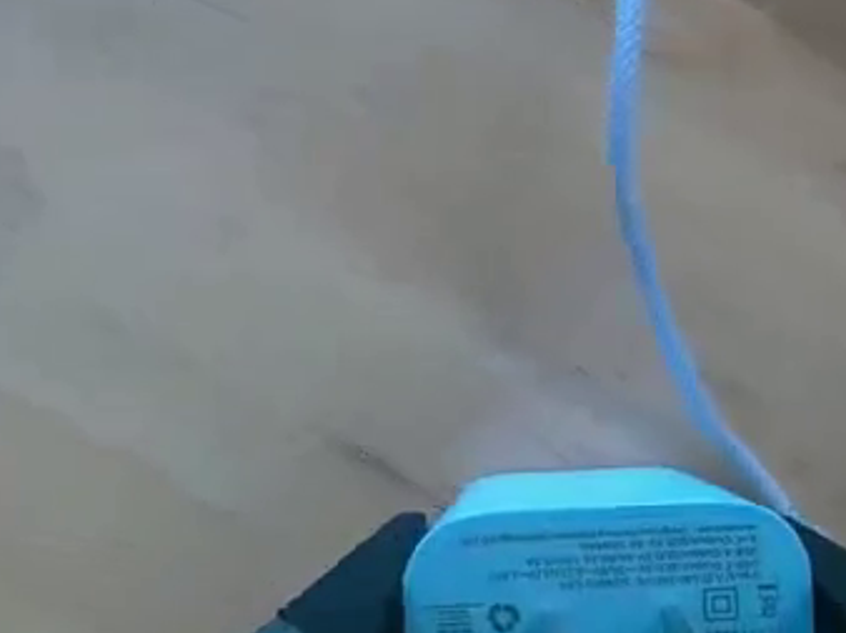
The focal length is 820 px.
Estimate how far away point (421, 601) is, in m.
0.080
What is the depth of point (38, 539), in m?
0.127
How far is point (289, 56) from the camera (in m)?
0.125
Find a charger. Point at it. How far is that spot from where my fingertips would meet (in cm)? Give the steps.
Where the fingertips would meet: pixel (615, 557), depth ~ 10.9 cm
Charger: pixel (611, 586), depth ~ 8.0 cm
Ahead = object depth - fingertip depth = 8.0 - 10.9 = -2.9 cm
Right of the fingertips ~ -0.3 cm
Down from the fingertips ~ -0.2 cm
Total distance = sqrt(ahead**2 + right**2 + down**2) = sqrt((-2.9)**2 + (-0.3)**2 + (-0.2)**2) = 2.9 cm
